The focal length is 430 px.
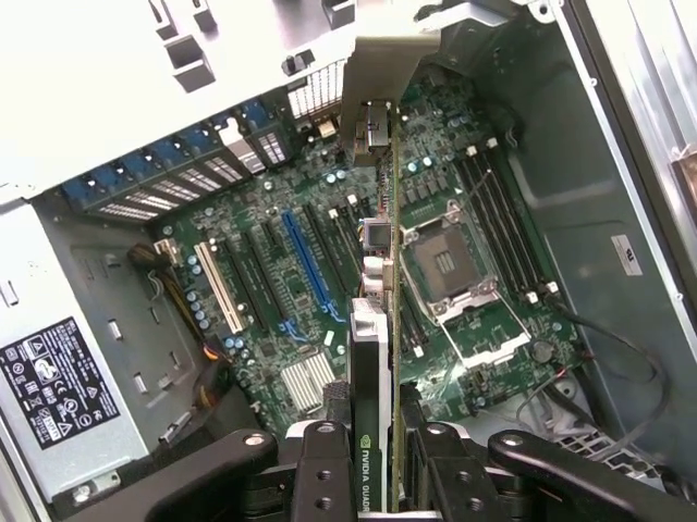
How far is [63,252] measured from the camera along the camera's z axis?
0.835 feet

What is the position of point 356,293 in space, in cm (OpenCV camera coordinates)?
(0.9, 2.5, 39.5)

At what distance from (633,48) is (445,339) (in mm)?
352

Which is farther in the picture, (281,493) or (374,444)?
(374,444)

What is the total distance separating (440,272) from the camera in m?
0.40

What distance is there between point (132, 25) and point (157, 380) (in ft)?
1.09

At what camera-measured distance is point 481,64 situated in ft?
1.07

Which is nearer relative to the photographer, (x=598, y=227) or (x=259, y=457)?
(x=259, y=457)

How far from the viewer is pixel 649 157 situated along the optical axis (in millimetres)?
252

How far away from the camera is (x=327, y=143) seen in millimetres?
389

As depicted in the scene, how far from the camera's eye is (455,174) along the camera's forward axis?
39.7 centimetres

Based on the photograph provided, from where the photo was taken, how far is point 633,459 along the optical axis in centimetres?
35.3

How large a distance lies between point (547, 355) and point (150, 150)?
37.2 centimetres

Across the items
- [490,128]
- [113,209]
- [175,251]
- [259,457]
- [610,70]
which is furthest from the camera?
[490,128]

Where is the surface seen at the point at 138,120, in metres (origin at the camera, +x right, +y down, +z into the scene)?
(-0.118, -0.083, 0.240)

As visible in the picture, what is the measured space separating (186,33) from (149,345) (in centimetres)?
29.2

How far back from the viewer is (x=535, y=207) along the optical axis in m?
0.39
